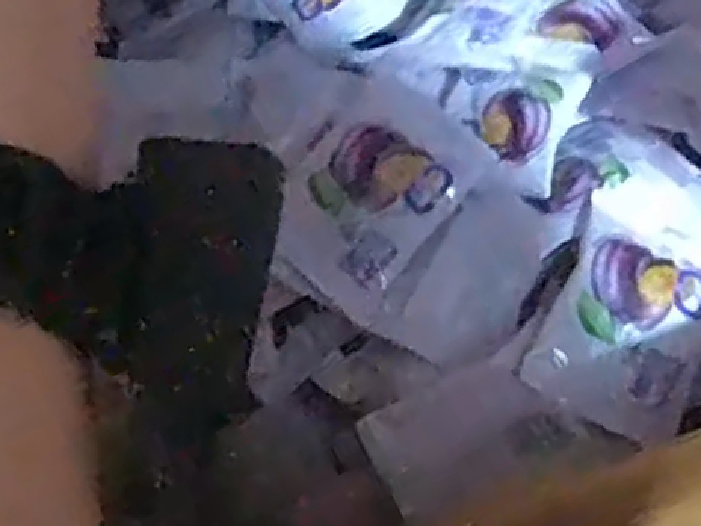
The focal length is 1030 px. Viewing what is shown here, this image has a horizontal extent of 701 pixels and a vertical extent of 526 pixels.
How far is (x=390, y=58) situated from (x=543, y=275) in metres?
0.11

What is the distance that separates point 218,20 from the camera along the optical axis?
447 mm

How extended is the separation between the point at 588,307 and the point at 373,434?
0.08m

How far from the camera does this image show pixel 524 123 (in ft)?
1.17

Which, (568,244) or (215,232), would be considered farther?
(568,244)

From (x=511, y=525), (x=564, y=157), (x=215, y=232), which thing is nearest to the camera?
(x=215, y=232)

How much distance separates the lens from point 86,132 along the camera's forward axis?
0.783 feet

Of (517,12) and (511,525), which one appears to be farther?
(517,12)

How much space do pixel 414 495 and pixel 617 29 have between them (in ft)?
0.63

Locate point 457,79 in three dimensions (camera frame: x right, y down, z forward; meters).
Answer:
(0.039, -0.068, 0.379)

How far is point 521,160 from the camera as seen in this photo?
35.1 cm

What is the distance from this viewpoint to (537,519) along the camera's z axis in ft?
1.03

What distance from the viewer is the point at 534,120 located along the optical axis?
35.4 centimetres

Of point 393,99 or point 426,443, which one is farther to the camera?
point 393,99

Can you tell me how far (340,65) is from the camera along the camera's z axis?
39.5cm

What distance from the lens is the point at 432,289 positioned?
0.34 metres

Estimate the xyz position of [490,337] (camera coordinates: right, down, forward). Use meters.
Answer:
(0.045, 0.024, 0.326)

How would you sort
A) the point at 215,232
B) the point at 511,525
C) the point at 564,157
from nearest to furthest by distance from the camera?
the point at 215,232 → the point at 511,525 → the point at 564,157

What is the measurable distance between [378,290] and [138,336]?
0.11 metres

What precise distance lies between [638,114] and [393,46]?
9.5 cm

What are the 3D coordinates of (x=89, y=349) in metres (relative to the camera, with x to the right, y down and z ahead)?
(-0.061, 0.020, 0.240)

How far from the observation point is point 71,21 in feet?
0.79

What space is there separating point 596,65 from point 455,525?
0.567 ft
